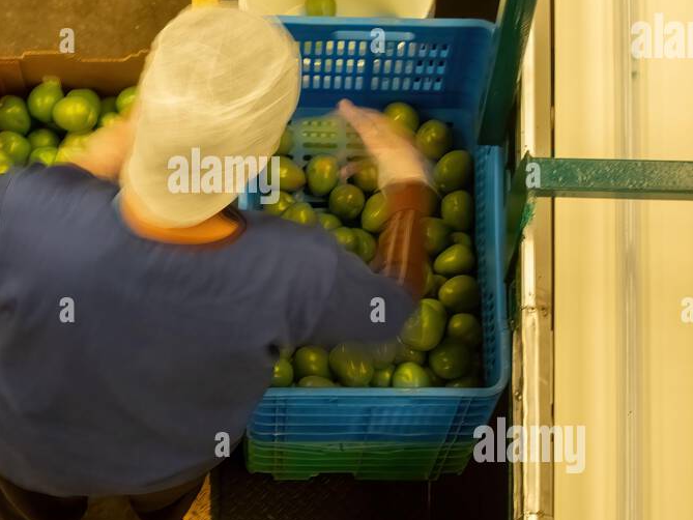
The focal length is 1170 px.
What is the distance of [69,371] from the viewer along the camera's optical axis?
2045mm

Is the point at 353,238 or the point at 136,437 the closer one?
the point at 136,437

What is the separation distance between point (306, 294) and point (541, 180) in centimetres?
51

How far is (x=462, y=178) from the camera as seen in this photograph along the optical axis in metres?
3.07

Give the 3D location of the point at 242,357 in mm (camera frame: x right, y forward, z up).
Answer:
(-182, 2047, -171)

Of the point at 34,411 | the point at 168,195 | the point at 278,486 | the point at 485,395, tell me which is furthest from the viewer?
the point at 278,486

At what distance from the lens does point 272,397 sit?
2.65 metres

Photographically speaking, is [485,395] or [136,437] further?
[485,395]

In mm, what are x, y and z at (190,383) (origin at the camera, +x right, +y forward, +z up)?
(-280, 2086, -222)

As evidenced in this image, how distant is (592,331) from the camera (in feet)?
8.36

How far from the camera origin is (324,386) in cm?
274

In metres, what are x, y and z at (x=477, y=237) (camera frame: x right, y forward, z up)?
(0.33, 3.01, 0.06)

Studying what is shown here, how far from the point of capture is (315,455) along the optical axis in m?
2.96

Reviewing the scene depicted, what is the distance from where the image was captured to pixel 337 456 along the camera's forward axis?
9.75 ft

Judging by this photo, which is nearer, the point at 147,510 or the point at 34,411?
the point at 34,411

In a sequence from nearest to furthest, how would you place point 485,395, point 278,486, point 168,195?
point 168,195 → point 485,395 → point 278,486

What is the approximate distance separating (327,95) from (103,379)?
4.31ft

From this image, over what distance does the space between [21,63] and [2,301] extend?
1.46 meters

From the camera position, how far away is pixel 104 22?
3.93 meters

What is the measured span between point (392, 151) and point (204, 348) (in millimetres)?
913

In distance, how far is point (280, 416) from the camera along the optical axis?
2.74 metres

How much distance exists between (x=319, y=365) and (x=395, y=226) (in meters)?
0.45

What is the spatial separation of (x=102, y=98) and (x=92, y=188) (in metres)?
1.54
